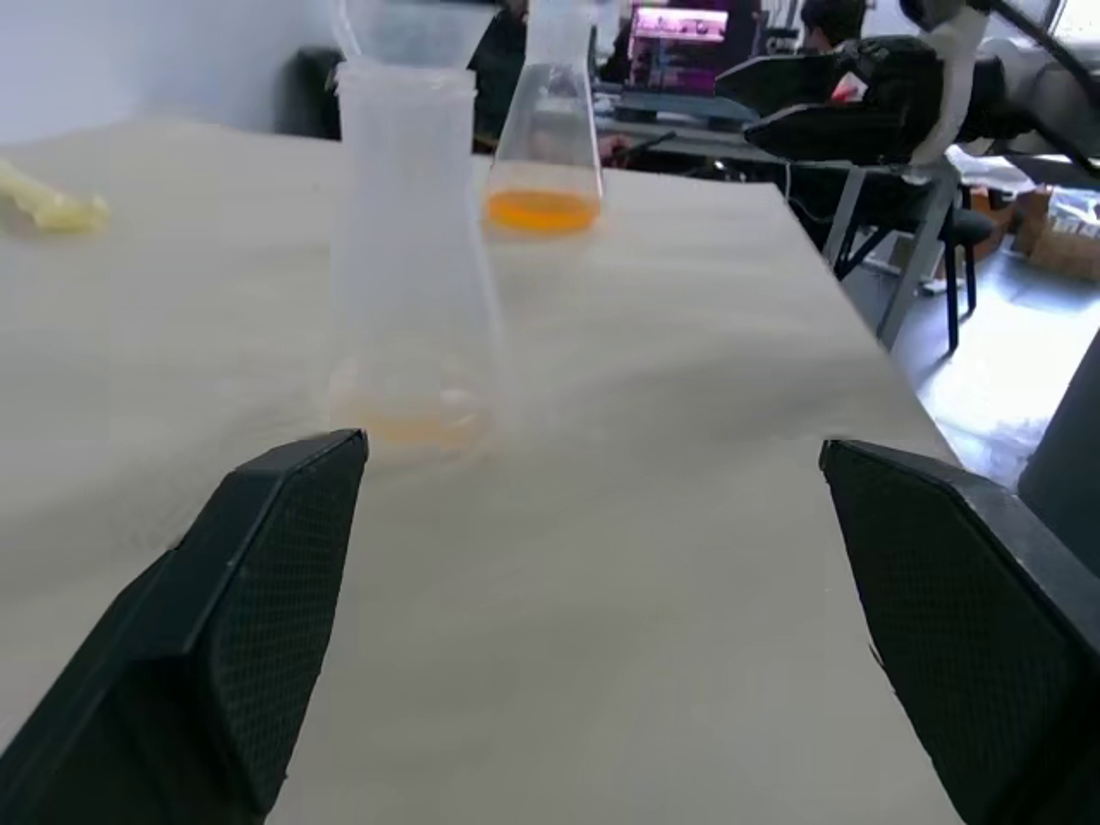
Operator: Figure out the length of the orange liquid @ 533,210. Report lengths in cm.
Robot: 8.8
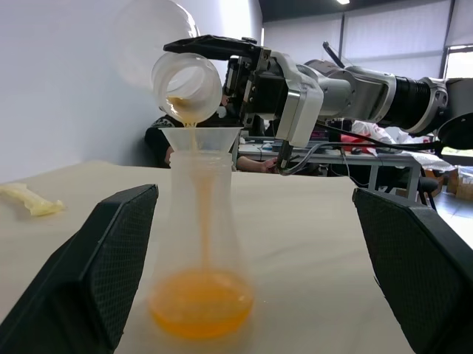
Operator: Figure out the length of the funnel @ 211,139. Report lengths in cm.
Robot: 4.7
